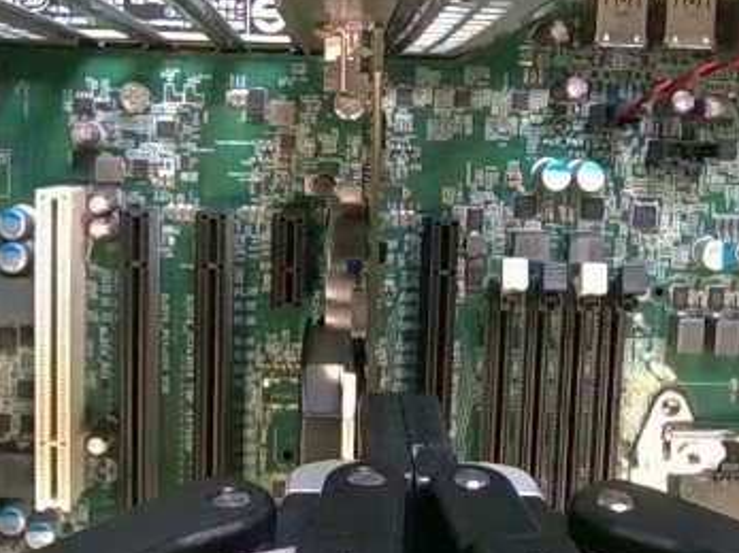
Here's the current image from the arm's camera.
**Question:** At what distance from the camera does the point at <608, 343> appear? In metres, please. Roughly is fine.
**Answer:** 0.24 m.

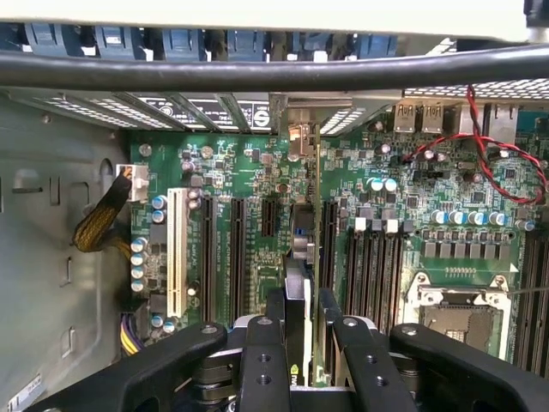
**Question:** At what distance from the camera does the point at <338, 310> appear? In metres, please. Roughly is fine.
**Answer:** 0.13 m.

